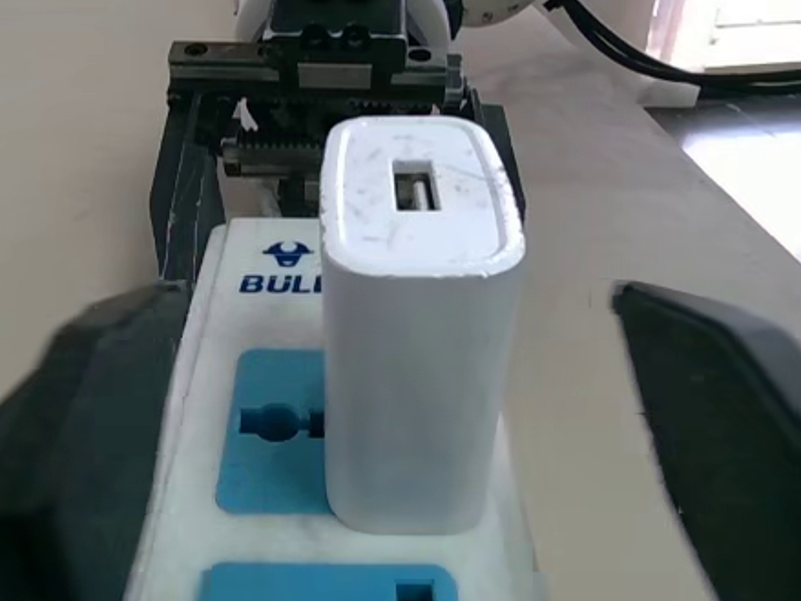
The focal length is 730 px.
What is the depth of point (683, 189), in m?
0.238
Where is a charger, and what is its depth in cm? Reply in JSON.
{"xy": [416, 322], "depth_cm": 8.1}
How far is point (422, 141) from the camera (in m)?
0.103
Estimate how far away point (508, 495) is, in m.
0.105
